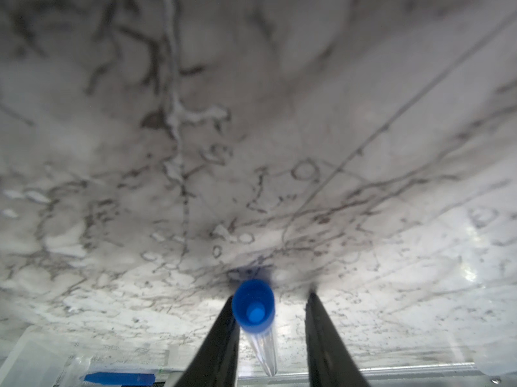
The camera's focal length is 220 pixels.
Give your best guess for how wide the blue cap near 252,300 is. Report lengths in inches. Around 0.6 inches
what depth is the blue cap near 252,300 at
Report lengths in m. Around 0.079 meters
